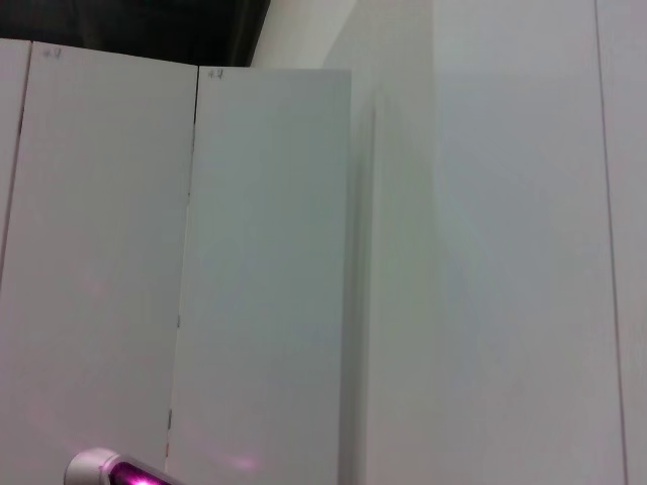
1. please estimate depth for the spot at (208, 265)
Roughly is fine.
1206 mm
2. closer one? the spot at (540, 229) / the spot at (125, 412)
the spot at (540, 229)
3. For this photo, is the spot at (417, 380) or the spot at (192, 125) closer to the camera?
the spot at (417, 380)
4. Determine whether the spot at (38, 307) is positioned at a distance of less than 540 mm from the camera.
no
5. Is the spot at (195, 303) less than 900 mm away from where the picture was taken?
no
